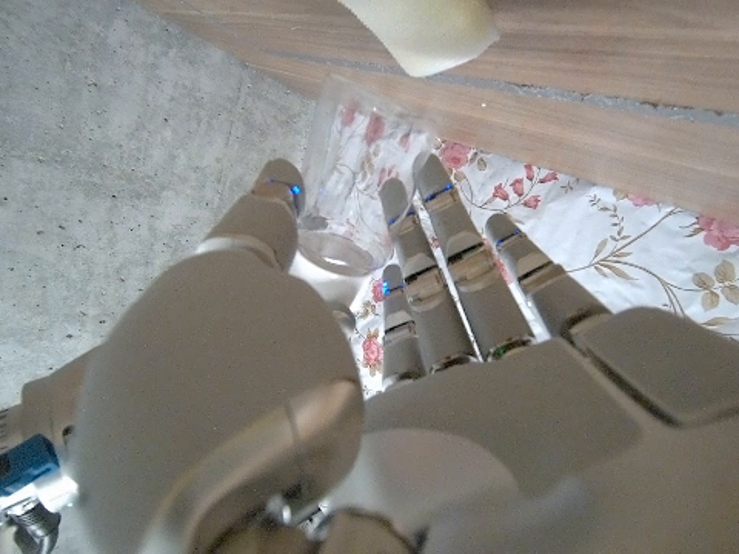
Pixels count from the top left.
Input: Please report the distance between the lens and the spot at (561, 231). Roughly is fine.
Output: The camera is 19 inches from the spot at (561, 231).
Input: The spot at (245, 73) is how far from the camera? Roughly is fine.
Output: The camera is 29 inches from the spot at (245, 73).
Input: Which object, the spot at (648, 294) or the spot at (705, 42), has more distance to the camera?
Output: It would be the spot at (648, 294).
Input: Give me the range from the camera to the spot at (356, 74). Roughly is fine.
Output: Somewhere near 17 inches.
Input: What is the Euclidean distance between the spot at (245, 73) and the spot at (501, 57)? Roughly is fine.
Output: That's roughly 26 inches.
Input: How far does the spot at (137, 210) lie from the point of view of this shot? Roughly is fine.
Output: It's about 28 inches away.
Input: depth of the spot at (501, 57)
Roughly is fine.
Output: The spot at (501, 57) sits about 9 inches away.
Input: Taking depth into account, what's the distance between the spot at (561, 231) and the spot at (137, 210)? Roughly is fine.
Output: Just about 31 inches.
